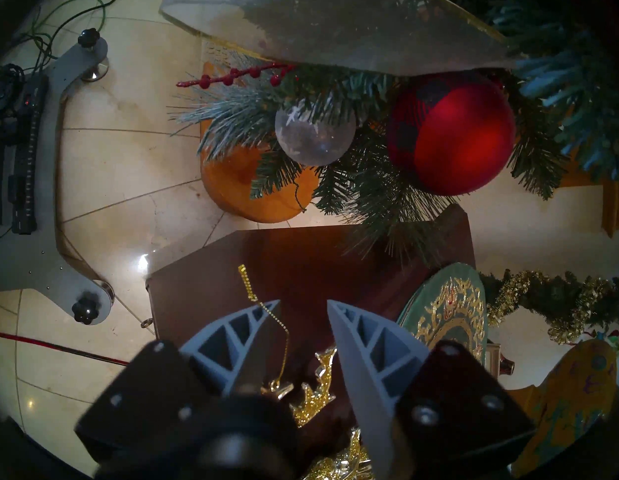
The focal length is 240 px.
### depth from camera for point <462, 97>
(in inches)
about 4.4 inches

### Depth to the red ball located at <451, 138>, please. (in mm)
about 120 millimetres

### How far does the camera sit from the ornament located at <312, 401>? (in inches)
about 4.2 inches

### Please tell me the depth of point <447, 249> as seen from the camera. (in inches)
about 8.4 inches

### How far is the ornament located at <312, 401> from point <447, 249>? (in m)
about 0.176 metres

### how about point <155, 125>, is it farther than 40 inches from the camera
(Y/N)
N

